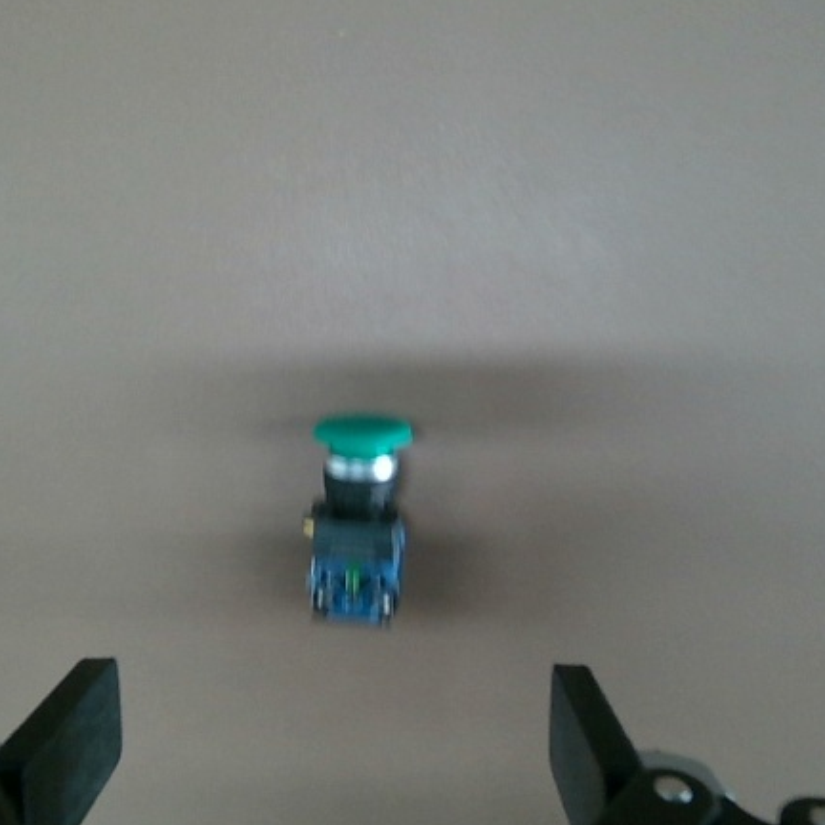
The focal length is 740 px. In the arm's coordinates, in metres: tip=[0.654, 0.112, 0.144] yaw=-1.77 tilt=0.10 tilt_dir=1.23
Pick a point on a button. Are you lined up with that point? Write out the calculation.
Button: pixel (356, 514)
Going straight down, the gripper lands at: (390, 537)
Offset right in the image ≈ -0.014 m
Offset up in the image ≈ 0.008 m
Image right, in the arm's axes = (cos(yaw), sin(yaw)) = (cos(-1.77), sin(-1.77)) = (-0.198, -0.980)
Image up, in the arm's axes = (-sin(yaw), cos(yaw)) = (0.980, -0.198)
Move = offset right * image right + offset up * image up = -0.014 * (-0.198, -0.980) + 0.008 * (0.980, -0.198) = (0.011, 0.012) m
Goal = tip + move = (0.654, 0.112) + (0.011, 0.012) = (0.665, 0.124) m
Distance to move = sqrt(0.011^2 + 0.012^2) = 0.016 m
Lined up (within 0.02 m)? 0.016 < 0.02, so yes
